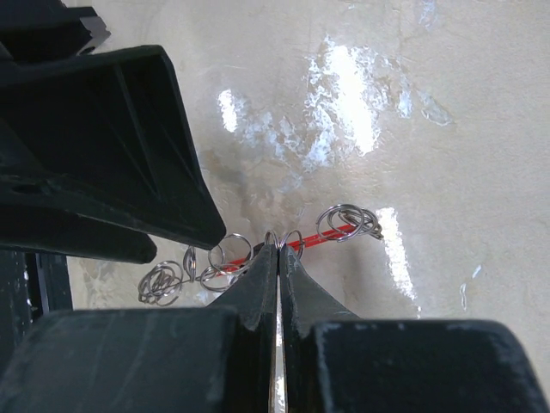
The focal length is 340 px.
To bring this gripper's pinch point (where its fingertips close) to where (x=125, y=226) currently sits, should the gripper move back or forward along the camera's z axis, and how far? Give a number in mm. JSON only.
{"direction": "back", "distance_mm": 31}

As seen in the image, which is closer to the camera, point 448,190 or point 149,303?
point 448,190

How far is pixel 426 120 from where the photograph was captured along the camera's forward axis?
0.245m

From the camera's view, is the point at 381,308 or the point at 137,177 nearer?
the point at 137,177

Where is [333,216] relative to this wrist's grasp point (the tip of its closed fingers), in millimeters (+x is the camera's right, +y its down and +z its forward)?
(40, -14, 103)

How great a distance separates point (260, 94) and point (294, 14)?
72 mm

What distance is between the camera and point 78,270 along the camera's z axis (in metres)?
0.296

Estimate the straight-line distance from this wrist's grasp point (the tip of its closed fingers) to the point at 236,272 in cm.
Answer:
11.6

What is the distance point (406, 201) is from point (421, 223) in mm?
18

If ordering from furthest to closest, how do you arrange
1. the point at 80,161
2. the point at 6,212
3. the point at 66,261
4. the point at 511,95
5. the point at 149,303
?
the point at 66,261
the point at 149,303
the point at 511,95
the point at 6,212
the point at 80,161

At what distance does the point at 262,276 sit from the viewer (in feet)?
0.340

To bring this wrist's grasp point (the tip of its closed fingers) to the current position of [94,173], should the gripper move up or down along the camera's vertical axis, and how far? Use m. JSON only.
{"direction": "up", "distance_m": 0.030}

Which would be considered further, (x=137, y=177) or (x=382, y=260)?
(x=382, y=260)

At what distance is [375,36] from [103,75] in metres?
0.221

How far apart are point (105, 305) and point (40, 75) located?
9.89 inches

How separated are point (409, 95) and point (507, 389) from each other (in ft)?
0.831

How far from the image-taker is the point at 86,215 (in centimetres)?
10.7

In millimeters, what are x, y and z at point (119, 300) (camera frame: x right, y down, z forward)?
(-138, 75, 285)

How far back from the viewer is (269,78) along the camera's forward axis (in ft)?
0.902

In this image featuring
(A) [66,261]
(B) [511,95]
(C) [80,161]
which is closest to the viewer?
(C) [80,161]

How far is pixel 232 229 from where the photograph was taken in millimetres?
269

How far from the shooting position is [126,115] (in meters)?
0.111

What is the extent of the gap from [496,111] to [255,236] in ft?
0.640

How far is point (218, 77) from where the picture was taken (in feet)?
0.935

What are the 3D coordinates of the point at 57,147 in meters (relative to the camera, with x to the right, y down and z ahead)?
(-0.065, -0.019, 0.097)

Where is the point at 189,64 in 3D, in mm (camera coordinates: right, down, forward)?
(-80, -128, 293)

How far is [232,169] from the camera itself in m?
0.274
